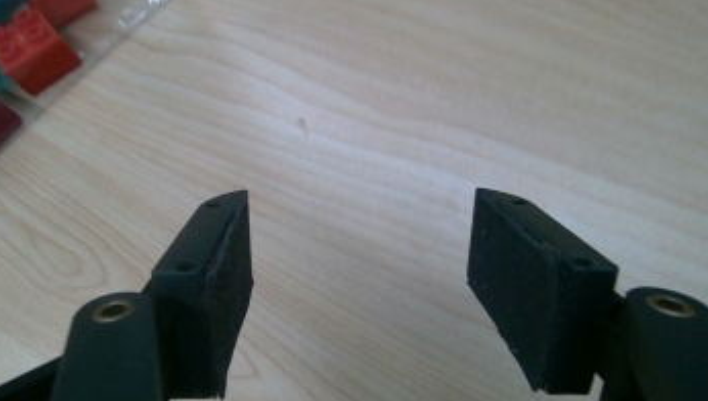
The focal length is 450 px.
Question: Need to know the nearer one: the surface at (621, 340) or the surface at (37, 56).
Answer: The surface at (621, 340)

Question: How far away from the viewer does the surface at (336, 56) sit?
Answer: 217 millimetres

Question: How far into the scene is the surface at (344, 371), counting from the camera?
Answer: 160 millimetres

Question: Which is farther away in this picture, the surface at (637, 111) or the surface at (203, 316)?
Answer: The surface at (637, 111)

Question: how far away is the surface at (578, 13) from the camera in this shot
Answer: 217 millimetres

Question: In three-dimensional space, how far apart are the surface at (336, 56) and the surface at (203, 316)?
Answer: 174 millimetres

